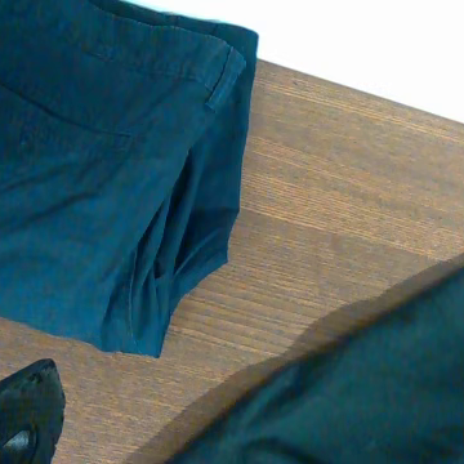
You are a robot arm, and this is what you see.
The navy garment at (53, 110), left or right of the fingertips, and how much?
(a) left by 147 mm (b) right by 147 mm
(a) left by 147 mm
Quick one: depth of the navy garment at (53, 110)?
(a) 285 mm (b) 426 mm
(a) 285 mm
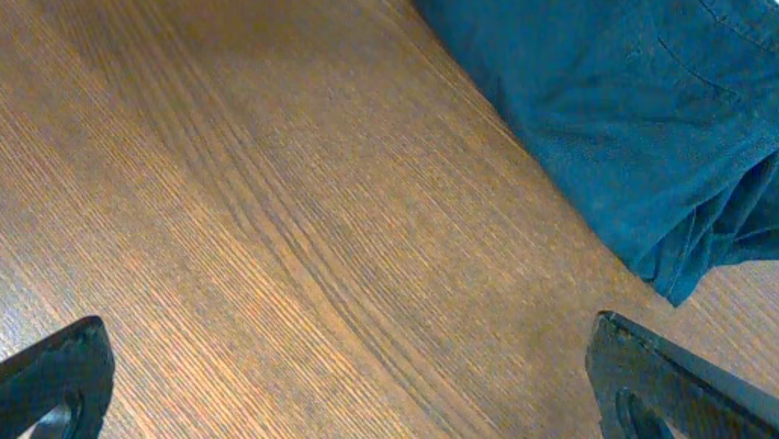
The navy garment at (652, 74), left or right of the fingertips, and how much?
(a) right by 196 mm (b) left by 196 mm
(a) right by 196 mm
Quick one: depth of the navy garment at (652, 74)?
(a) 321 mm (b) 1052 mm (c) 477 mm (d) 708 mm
(a) 321 mm
